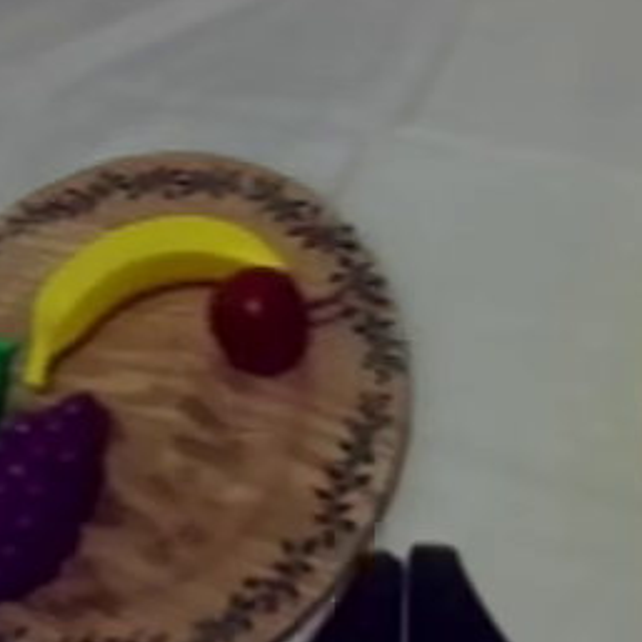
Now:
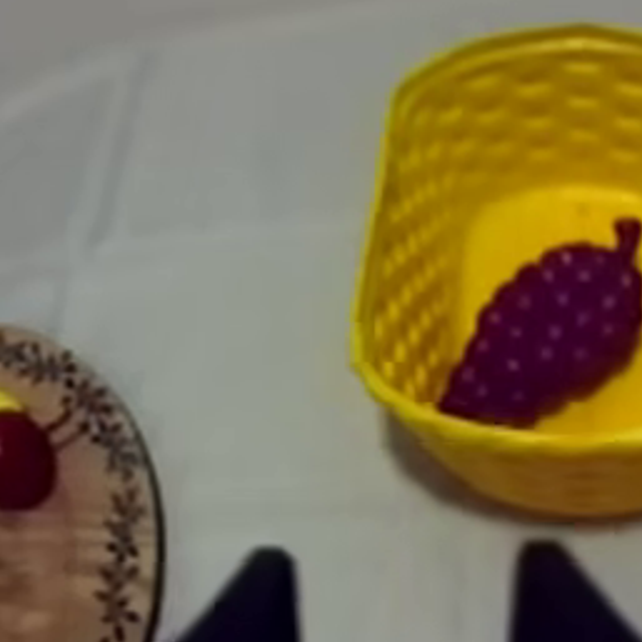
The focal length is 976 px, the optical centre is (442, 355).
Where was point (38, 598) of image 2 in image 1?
[250, 472]
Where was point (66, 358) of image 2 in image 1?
[345, 233]
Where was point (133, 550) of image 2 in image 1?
[369, 458]
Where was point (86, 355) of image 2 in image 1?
[367, 238]
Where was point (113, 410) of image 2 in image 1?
[386, 306]
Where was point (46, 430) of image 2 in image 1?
[310, 304]
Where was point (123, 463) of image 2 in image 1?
[383, 364]
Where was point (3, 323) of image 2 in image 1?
[285, 174]
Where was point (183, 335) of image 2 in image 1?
[476, 251]
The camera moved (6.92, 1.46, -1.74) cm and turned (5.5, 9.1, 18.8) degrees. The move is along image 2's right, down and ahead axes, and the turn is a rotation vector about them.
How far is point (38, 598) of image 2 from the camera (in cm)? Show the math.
Same point in image 1: (250, 472)
Lens distortion: too large to triangulate
Depth ~ 43.9 cm
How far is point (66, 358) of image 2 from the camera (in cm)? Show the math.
Same point in image 1: (345, 233)
Lens distortion: too large to triangulate
Depth ~ 50.2 cm
